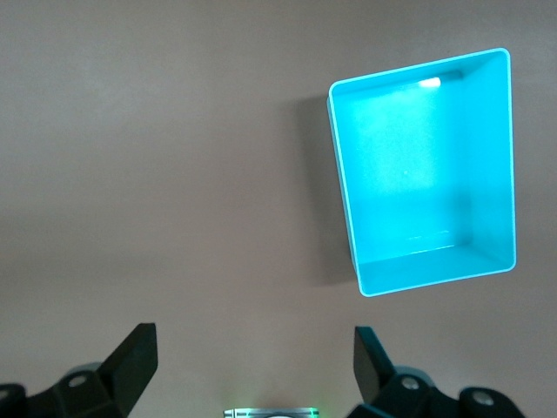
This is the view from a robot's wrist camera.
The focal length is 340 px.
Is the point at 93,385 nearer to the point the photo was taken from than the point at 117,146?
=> Yes.
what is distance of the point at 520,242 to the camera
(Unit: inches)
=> The point at 520,242 sits about 23.7 inches away.
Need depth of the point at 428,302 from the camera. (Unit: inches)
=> Maybe 24.8 inches.
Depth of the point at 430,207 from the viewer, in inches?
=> Roughly 23.1 inches.
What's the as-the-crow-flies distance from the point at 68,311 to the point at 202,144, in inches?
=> Roughly 16.3 inches in a straight line.
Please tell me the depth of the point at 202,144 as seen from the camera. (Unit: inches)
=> Maybe 22.4 inches.
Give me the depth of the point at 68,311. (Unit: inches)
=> That's 25.1 inches.
